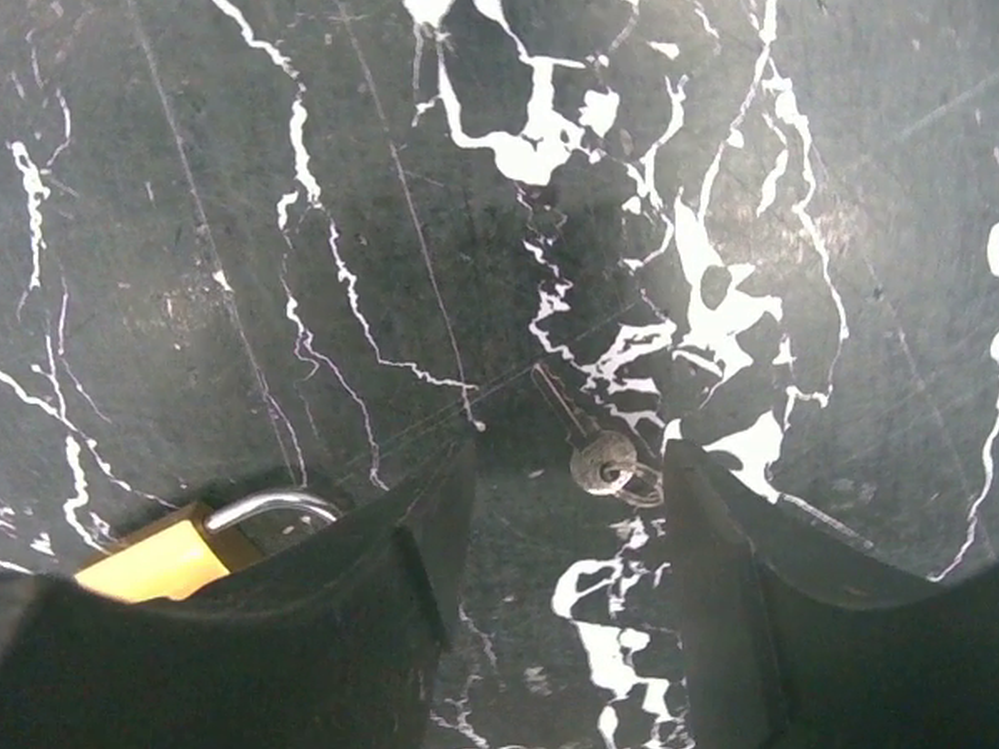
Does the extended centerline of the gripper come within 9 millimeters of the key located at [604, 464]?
No
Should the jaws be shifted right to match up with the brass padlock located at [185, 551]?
No
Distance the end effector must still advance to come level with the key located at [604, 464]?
5 millimeters
